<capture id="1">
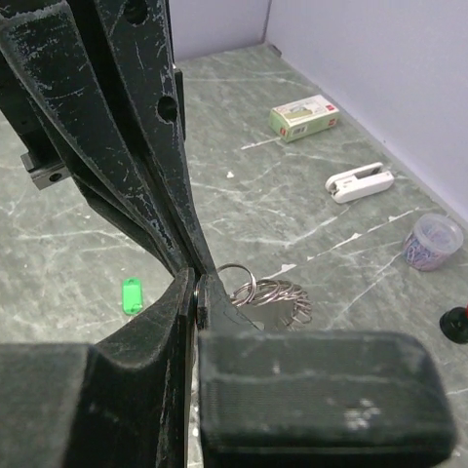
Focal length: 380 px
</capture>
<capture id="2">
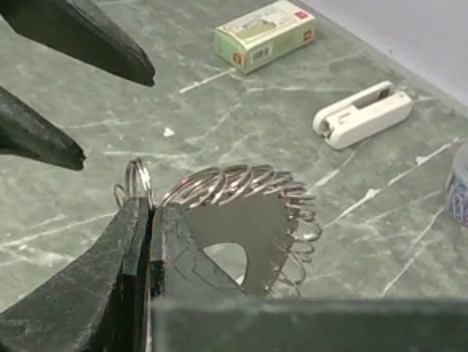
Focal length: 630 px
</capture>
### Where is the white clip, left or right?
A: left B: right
B

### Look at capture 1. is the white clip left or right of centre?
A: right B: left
A

